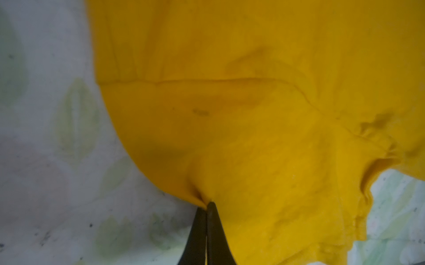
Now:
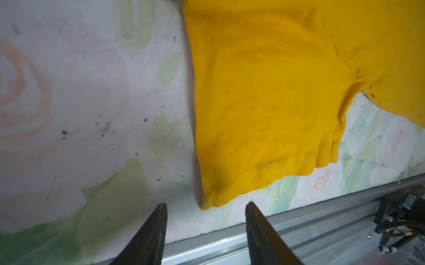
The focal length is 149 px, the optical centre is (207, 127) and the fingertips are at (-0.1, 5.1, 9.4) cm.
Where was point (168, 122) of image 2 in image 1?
[118, 224]
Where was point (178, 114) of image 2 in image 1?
[130, 215]
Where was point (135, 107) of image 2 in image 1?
[78, 215]
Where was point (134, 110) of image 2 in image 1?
[77, 217]
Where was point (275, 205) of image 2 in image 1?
out of view
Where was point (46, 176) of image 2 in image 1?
out of view
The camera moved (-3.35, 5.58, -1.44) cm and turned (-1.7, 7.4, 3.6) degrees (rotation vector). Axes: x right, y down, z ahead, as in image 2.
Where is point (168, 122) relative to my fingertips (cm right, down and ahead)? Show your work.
Same point in image 1: (118, 224)
Lens distortion: small
Corrected for the turn = (118, 224) rotated by (1.7, -7.4, -3.6) degrees = (99, 232)
Shift in y = 232 - 122 = 110 px
Pixels from centre = 232 - 127 = 105 px
Depth = (focal length × move down - pixels from centre × move ahead) / shift = (149 × 5.58 - 105 × (-1.44)) / 110 = (831.42 - (-151.2)) / 110 = 982.62 / 110 = 8.9 cm
Right of the camera = (x - centre x) × depth / focal length = (168 - 207) × 8.9 / 149 = -2.3 cm
Down from the camera = (y - centre y) × depth / focal length = (122 - 127) × 8.9 / 149 = -0.3 cm
Offset = (right, down, depth) - fingertips = (-2.3, -0.3, 8.9) - (-0.1, 5.1, 9.4) = (-2.2, -5.4, -0.5) cm
Would the fingertips close on that exact spot? no
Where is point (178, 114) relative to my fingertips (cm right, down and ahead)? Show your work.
Same point in image 1: (130, 215)
Lens distortion: small
Corrected for the turn = (130, 215) rotated by (1.7, -7.4, -3.6) degrees = (112, 221)
Shift in y = 221 - 114 = 107 px
Pixels from centre = 221 - 127 = 94 px
Depth = (focal length × move down - pixels from centre × move ahead) / shift = (149 × 5.58 - 94 × (-1.44)) / 107 = (831.42 - (-135.36)) / 107 = 966.78 / 107 = 9.0 cm
Right of the camera = (x - centre x) × depth / focal length = (178 - 207) × 9.0 / 149 = -1.8 cm
Down from the camera = (y - centre y) × depth / focal length = (114 - 127) × 9.0 / 149 = -0.8 cm
Offset = (right, down, depth) - fingertips = (-1.8, -0.8, 9.0) - (-0.1, 5.1, 9.4) = (-1.7, -5.9, -0.4) cm
Would the fingertips close on that exact spot? no
